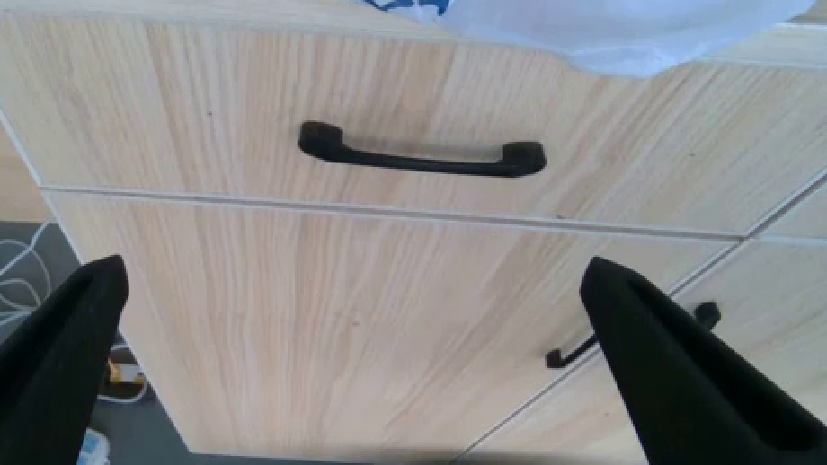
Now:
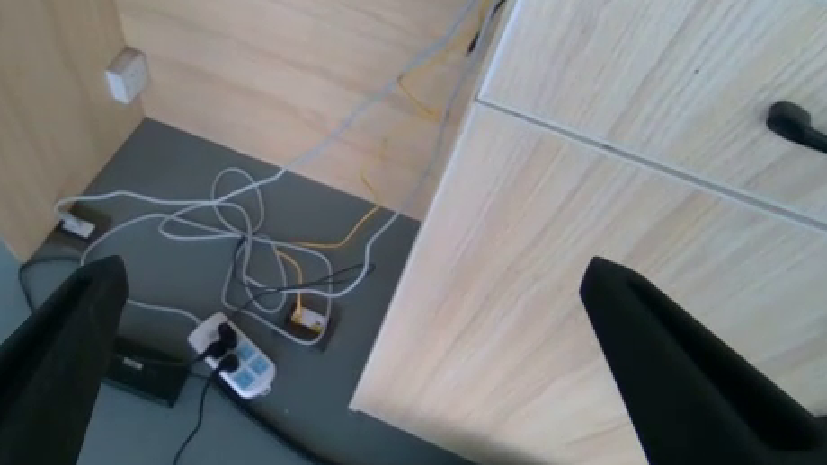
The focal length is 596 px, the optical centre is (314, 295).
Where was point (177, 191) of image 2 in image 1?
out of view
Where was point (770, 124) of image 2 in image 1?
[306, 150]
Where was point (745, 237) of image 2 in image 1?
[378, 239]
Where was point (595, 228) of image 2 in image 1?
[250, 265]
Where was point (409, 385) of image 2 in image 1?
[219, 423]
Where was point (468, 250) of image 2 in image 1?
[161, 311]
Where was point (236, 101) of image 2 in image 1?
out of view
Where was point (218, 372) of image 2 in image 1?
out of view
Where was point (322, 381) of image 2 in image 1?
[159, 433]
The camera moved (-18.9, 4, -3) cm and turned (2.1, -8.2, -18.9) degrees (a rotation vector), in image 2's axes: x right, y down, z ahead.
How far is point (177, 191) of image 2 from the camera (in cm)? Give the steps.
In image 1: out of view, so can't triangulate
Depth by eye ≈ 112.1 cm
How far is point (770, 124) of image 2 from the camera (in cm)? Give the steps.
In image 1: (306, 150)
Lens distortion: small
Without the rotation = (306, 150) rotated by (-2.1, 8.2, 18.9) degrees = (434, 190)
Shift in x = 434 − 770 = -336 px
Pixels from centre = 434 − 314 = 120 px
Depth = (focal length × move right − pixels from centre × move ahead) ÷ shift = (596 × (-18.9) − 120 × (-3)) ÷ (-336) = (-11264.4 − (-360)) ÷ (-336) = -10904.4 ÷ (-336) = 32.5 cm
